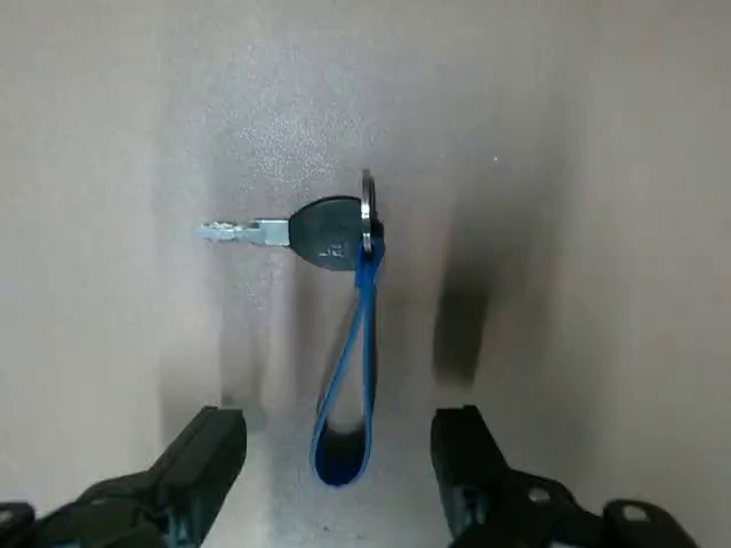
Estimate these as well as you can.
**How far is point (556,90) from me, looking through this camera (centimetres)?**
Looks like 16.0 centimetres.

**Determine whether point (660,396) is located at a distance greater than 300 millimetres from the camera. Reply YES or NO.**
NO.

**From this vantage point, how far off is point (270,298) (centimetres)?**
Around 16.7 centimetres.

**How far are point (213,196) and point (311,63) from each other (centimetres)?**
Around 5.9 centimetres, point to point.

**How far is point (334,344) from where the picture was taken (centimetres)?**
Close to 17.1 centimetres.

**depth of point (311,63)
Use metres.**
0.155 metres, roughly.

